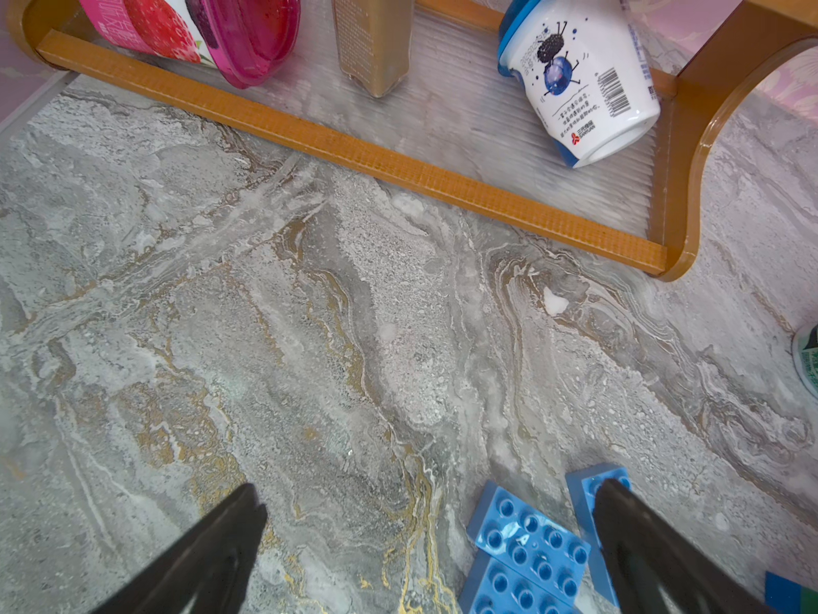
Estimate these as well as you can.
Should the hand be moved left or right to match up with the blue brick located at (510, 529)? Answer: right
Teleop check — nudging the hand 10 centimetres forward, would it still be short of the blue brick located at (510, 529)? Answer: No.
